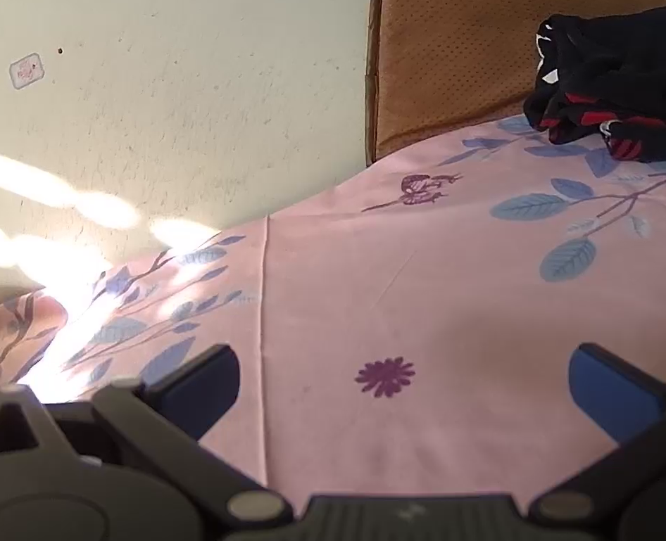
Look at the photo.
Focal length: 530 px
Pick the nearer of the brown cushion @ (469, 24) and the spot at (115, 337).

The spot at (115, 337).

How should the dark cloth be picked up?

Grip it gently around the middle and lift it slowly so it stays together.

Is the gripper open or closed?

Open

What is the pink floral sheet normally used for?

Covering a bed

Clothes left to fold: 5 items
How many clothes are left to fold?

5 items

